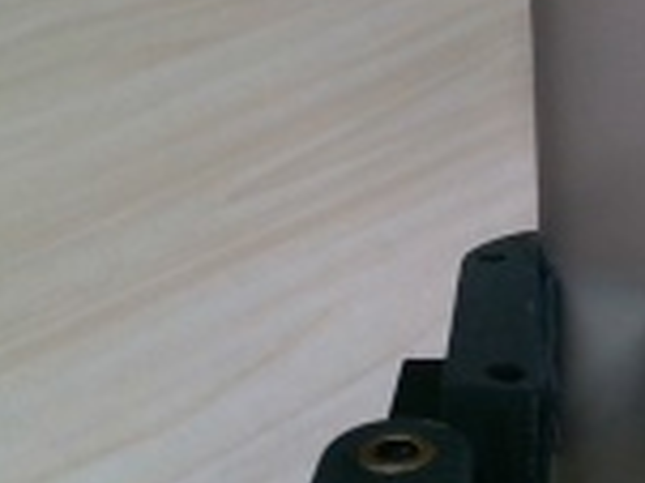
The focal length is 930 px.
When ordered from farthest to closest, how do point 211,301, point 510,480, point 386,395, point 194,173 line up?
point 194,173, point 211,301, point 386,395, point 510,480

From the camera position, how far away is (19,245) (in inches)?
11.01

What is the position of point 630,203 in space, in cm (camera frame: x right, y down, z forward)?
(3.0, -0.4, 8.8)

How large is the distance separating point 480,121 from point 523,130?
13 mm

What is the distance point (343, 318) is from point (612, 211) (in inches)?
6.43

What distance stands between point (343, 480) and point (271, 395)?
0.170 metres

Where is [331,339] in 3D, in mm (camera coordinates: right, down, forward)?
(3, 26, 246)

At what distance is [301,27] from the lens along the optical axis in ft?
1.029

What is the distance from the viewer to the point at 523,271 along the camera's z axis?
9.8cm

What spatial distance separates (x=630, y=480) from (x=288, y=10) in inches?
9.56

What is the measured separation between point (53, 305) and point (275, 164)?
0.070m

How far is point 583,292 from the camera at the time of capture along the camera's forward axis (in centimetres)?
9.4

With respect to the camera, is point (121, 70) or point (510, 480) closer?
point (510, 480)

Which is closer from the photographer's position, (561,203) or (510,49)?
(561,203)

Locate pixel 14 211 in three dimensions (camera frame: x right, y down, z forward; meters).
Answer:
(-0.082, -0.007, 0.286)

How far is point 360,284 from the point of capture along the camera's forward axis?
25.4 centimetres

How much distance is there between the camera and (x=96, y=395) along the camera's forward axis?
0.248m

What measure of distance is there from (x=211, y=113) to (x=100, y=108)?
3.3cm

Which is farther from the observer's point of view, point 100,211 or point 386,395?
point 100,211

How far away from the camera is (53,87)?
31.3 centimetres

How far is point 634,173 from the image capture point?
8.6cm

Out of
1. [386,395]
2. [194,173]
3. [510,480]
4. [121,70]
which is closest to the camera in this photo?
[510,480]

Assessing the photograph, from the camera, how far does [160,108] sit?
301 mm
